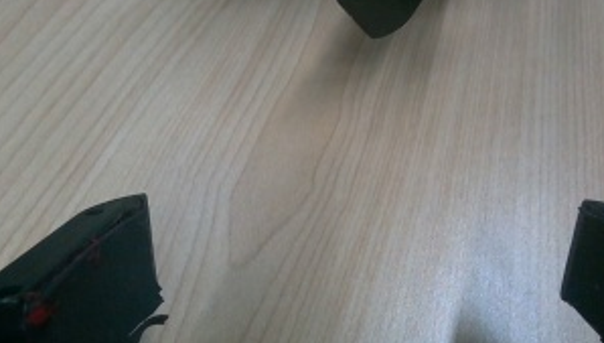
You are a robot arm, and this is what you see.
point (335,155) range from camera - 14.2 centimetres.
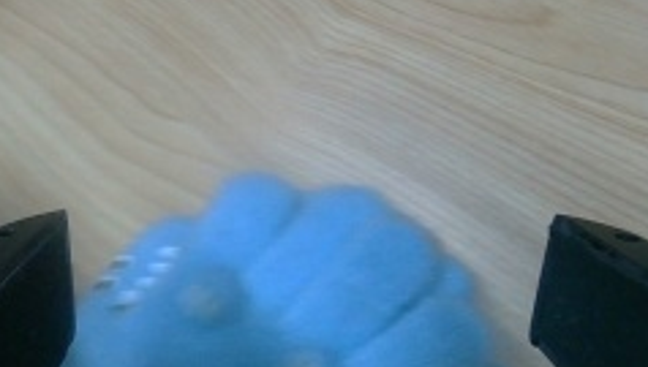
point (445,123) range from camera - 17.2 centimetres.
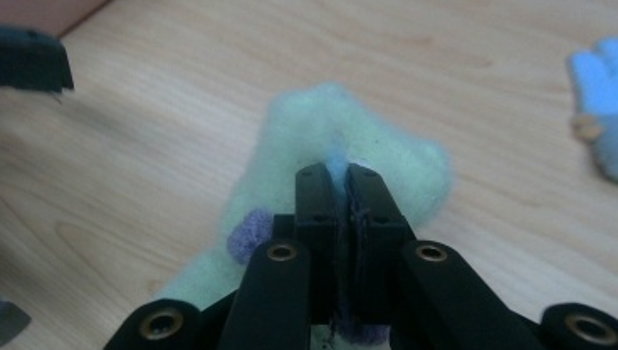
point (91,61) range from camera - 23.3 centimetres.
